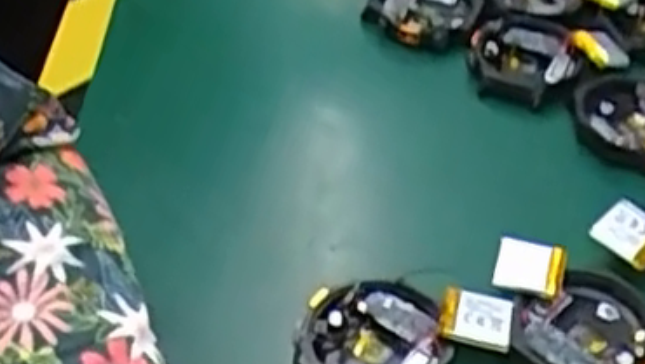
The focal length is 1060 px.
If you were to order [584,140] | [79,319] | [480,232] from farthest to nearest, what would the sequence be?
1. [480,232]
2. [584,140]
3. [79,319]

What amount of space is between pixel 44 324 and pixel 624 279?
208mm

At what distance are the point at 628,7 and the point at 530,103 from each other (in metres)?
0.100

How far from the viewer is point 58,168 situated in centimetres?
30.0

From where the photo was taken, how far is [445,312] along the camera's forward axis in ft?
1.189

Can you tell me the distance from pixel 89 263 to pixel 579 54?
10.97 inches

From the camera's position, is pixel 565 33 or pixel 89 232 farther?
pixel 565 33

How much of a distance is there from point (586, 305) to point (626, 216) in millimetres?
36

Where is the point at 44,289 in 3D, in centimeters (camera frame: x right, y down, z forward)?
(-6.8, 2.7, 26.7)

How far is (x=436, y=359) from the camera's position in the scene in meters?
0.345

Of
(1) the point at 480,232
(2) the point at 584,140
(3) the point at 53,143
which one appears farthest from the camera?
(1) the point at 480,232

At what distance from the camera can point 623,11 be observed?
0.511 meters

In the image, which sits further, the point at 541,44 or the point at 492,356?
the point at 541,44

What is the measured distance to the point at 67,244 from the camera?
0.279 m

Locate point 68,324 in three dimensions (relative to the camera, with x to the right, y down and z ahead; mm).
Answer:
(-61, 35, 262)

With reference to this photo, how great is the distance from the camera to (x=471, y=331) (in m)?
0.349

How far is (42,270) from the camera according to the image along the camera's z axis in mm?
271

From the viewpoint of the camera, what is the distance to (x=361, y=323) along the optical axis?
0.361m

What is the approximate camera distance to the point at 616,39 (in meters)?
0.499

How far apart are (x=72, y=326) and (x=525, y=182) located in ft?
1.004

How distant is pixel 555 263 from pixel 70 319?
0.585ft

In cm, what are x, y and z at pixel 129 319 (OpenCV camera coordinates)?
(-4.9, 3.5, 27.5)

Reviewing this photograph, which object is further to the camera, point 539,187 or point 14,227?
point 539,187
